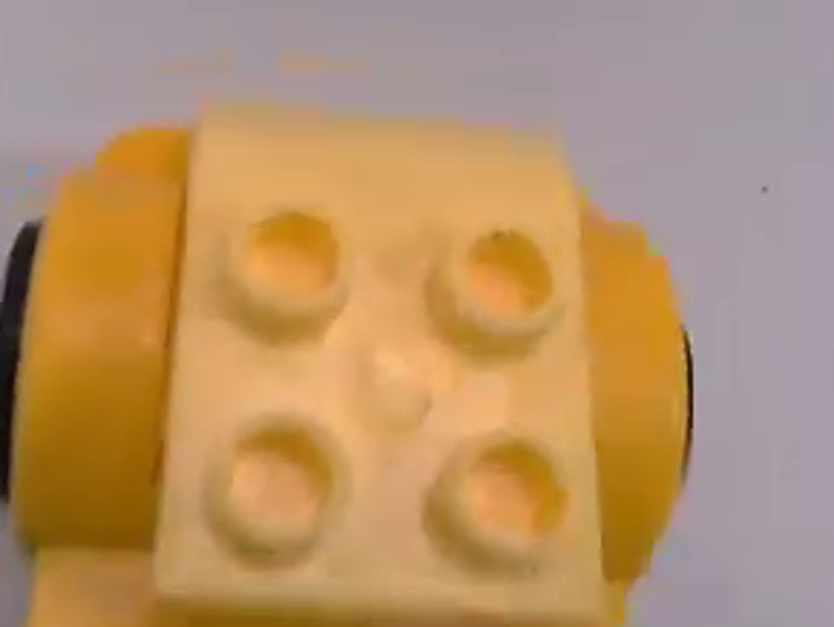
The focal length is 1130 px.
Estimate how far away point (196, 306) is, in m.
0.08
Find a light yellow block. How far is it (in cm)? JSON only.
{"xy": [378, 412], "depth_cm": 8.2}
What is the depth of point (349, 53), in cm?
14.1
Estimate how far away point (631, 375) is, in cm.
9.1
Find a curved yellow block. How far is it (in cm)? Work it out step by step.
Location: (634, 329)
Edges: (627, 225), (650, 550)
Size in the image = sqrt((650 - 627)**2 + (550 - 225)**2) = 326 px
True size ~ 2.8 cm
Distance from the camera = focal length * true size / size in the image = 1130 * 2.8 / 326 = 9.7 cm
